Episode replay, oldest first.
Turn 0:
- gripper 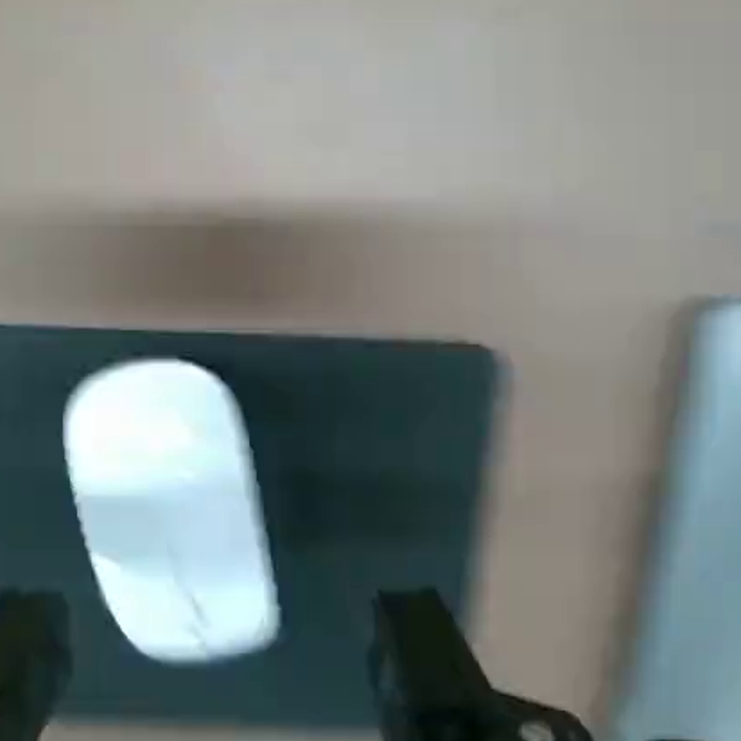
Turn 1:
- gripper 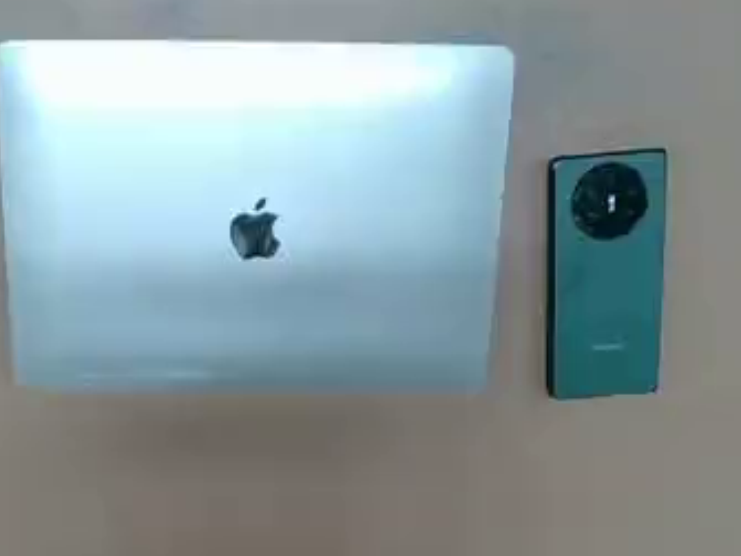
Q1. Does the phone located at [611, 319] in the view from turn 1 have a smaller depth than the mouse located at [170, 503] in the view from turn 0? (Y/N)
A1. N

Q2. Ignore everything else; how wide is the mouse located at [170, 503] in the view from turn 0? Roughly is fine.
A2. 2 inches

